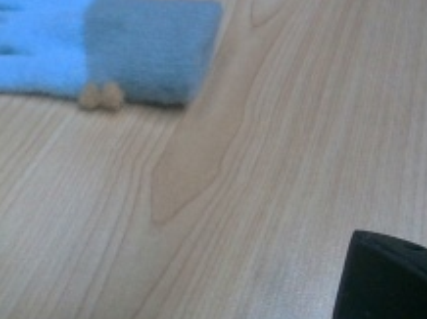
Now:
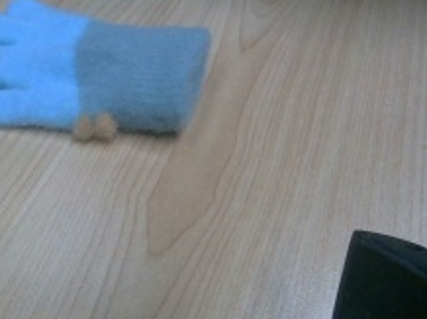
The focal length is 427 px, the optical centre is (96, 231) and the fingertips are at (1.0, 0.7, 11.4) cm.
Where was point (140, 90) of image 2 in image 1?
[149, 60]
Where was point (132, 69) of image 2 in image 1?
[141, 39]
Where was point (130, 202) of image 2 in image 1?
[134, 171]
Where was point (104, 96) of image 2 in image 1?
[113, 65]
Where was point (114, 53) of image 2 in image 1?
[124, 22]
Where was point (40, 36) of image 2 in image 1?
[48, 2]
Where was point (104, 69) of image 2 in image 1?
[113, 38]
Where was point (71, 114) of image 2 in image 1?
[78, 82]
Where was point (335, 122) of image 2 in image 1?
[343, 102]
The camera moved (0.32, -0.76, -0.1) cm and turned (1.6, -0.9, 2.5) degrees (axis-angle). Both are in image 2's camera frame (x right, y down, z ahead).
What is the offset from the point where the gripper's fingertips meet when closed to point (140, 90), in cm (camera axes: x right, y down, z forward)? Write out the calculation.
Match in image 1: (149, 60)
Lens distortion: small
Corrected for the turn = (149, 60) rotated by (-1.6, 0.9, -2.5) degrees = (148, 71)
Parallax in y = 71 - 90 = -19 px
Pixels from centre = 71 - 231 = -160 px
Depth = (focal length * move down - pixels from centre * move ahead) / parallax = (427 * (-0.76) - (-160) * (-0.1)) / (-19) = (-324.52 - 16) / (-19) = -340.52 / (-19) = 17.9 cm
Right of the camera = (x - centre x) * depth / focal length = (140 - 96) * 17.9 / 427 = 1.8 cm
Down from the camera = (y - centre y) * depth / focal length = (90 - 231) * 17.9 / 427 = -5.9 cm
Offset = (right, down, depth) - fingertips = (1.8, -5.9, 17.9) - (1.0, 0.7, 11.4) = (0.8, -6.6, 6.5) cm
Between the fingers? no
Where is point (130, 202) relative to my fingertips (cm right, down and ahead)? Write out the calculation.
Match in image 1: (134, 171)
Lens distortion: small
Corrected for the turn = (134, 171) rotated by (-1.6, 0.9, -2.5) degrees = (138, 181)
Parallax in y = 181 - 202 = -21 px
Pixels from centre = 181 - 231 = -50 px
Depth = (focal length * move down - pixels from centre * move ahead) / parallax = (427 * (-0.76) - (-50) * (-0.1)) / (-21) = (-324.52 - 5) / (-21) = -329.52 / (-21) = 15.7 cm
Right of the camera = (x - centre x) * depth / focal length = (130 - 96) * 15.7 / 427 = 1.3 cm
Down from the camera = (y - centre y) * depth / focal length = (202 - 231) * 15.7 / 427 = -1.1 cm
Offset = (right, down, depth) - fingertips = (1.3, -1.1, 15.7) - (1.0, 0.7, 11.4) = (0.3, -1.8, 4.3) cm
Between the fingers? no
